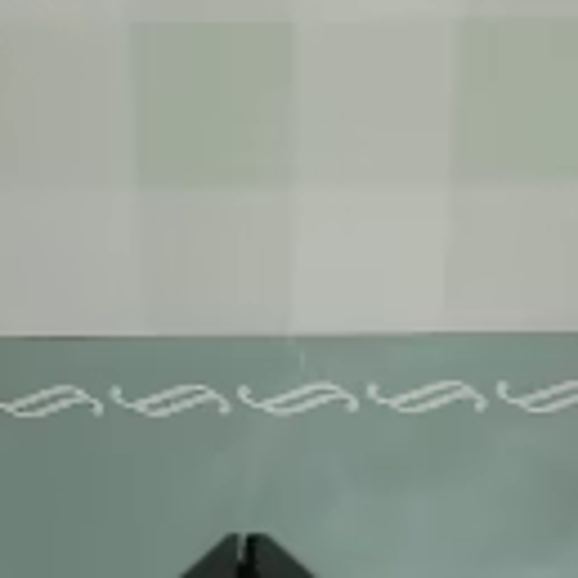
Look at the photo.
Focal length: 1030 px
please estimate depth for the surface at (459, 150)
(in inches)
Approx. 10.7 inches
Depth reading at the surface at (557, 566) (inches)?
Approx. 12.1 inches
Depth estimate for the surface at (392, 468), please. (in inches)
Approx. 11.7 inches
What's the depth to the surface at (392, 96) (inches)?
Approx. 10.5 inches
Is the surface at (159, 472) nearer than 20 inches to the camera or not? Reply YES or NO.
YES
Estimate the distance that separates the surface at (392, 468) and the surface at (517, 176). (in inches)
Approx. 3.5 inches
